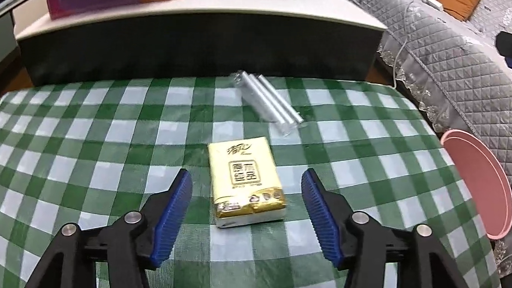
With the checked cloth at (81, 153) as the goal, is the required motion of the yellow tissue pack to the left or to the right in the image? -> Left.
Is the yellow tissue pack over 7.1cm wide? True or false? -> False.
